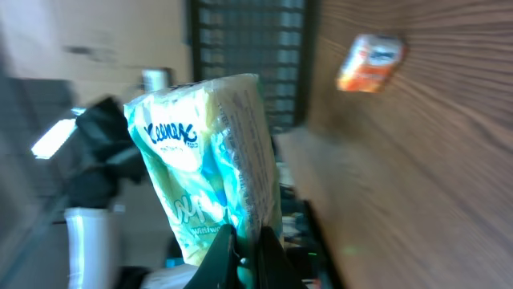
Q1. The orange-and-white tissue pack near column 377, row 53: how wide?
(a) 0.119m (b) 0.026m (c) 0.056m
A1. c

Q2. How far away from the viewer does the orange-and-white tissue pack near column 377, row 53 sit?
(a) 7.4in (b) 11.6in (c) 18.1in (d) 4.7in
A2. b

